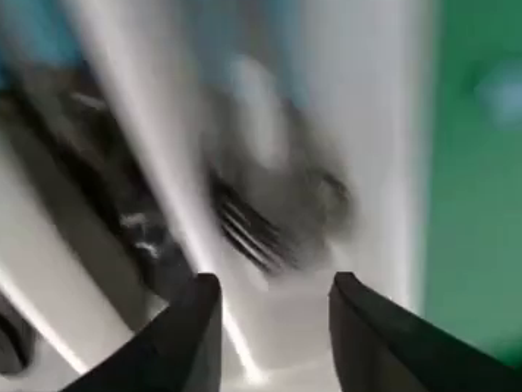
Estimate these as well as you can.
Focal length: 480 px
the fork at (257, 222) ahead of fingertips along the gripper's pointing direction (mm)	62
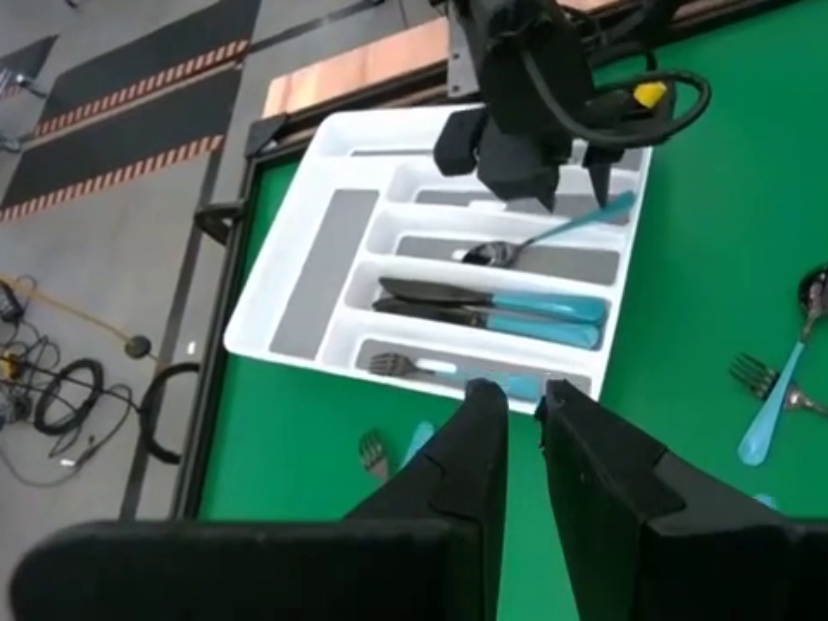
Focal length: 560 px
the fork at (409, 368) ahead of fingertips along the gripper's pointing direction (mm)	365
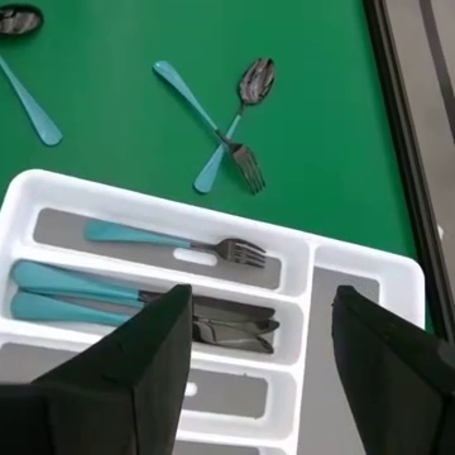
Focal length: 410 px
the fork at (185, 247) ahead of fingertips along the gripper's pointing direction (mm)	251
